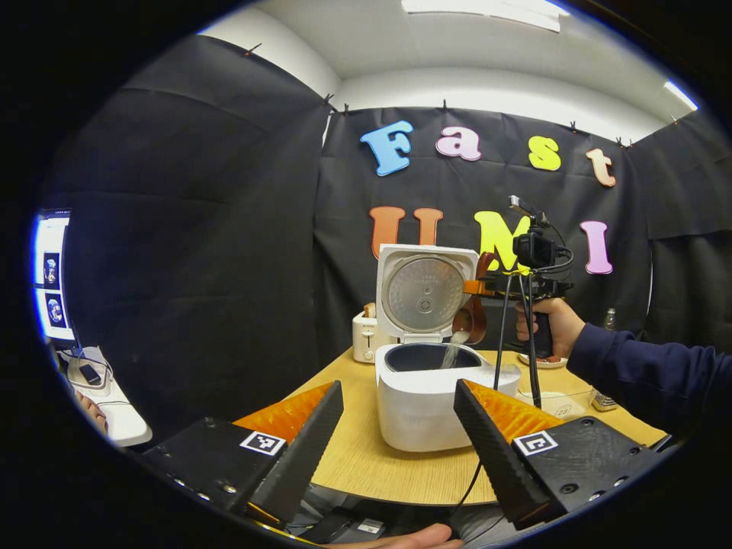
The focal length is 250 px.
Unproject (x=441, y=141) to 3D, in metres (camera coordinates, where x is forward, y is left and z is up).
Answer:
(0.924, -0.316, 0.701)

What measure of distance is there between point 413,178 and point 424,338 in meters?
0.783

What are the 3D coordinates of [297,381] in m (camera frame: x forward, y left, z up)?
(0.922, 0.310, -0.512)

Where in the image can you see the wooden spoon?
(479, 309)

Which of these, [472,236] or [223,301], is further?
[472,236]

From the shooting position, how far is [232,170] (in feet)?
2.135

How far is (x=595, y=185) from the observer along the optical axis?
0.668m

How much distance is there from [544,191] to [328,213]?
0.965m

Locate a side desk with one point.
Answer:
[107, 396]

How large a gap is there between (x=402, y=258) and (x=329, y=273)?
1.966ft

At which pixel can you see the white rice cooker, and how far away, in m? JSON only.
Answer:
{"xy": [420, 404], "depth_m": 0.256}

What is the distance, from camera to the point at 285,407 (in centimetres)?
10.6

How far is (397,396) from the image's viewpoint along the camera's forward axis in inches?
10.39

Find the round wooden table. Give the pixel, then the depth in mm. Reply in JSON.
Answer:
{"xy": [370, 457], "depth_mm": 276}

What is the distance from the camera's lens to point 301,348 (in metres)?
0.961

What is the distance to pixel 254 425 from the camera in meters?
0.084

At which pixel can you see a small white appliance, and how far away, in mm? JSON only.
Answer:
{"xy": [364, 335], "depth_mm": 681}

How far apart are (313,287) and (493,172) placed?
96.7cm

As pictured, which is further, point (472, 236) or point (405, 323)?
point (472, 236)

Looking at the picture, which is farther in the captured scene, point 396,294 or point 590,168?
point 590,168

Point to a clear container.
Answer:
(561, 400)

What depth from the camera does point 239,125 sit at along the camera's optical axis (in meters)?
0.607

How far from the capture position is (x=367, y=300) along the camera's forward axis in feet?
3.239
